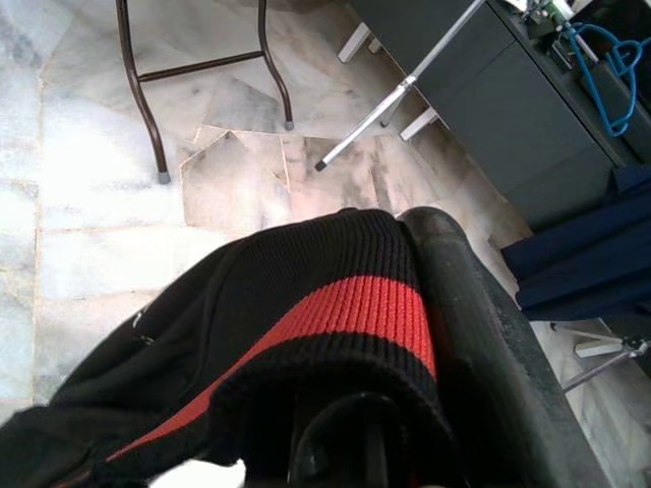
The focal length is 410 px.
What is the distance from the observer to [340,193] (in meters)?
1.278

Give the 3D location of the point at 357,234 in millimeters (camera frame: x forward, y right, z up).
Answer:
(78, 6, 1)

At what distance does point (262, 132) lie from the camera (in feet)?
3.954

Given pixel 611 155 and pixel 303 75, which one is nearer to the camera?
pixel 611 155

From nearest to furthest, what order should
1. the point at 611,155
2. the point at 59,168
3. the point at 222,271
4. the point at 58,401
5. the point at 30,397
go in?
the point at 222,271
the point at 58,401
the point at 30,397
the point at 59,168
the point at 611,155

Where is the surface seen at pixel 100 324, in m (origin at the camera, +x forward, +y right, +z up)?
(0.785, -0.435, -0.163)

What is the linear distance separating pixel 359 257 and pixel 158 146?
0.940 m

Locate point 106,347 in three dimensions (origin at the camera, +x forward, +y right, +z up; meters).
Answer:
(0.157, -0.085, -0.041)

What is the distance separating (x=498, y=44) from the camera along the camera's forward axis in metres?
1.183

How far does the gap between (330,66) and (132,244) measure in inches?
40.81

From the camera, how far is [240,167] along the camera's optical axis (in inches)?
43.53

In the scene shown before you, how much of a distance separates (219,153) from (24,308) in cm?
56.1

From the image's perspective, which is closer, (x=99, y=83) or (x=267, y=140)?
(x=99, y=83)

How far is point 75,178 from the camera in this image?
862 mm

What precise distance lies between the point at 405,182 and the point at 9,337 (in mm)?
1205

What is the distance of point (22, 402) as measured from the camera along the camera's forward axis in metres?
0.684

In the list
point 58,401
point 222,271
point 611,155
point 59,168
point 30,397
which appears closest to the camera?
point 222,271

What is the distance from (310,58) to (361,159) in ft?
1.418

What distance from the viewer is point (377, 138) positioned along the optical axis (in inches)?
59.76

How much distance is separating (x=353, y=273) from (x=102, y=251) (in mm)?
895

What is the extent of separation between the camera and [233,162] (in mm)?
1098

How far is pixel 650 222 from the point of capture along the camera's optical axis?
1051 millimetres

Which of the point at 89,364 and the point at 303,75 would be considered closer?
the point at 89,364
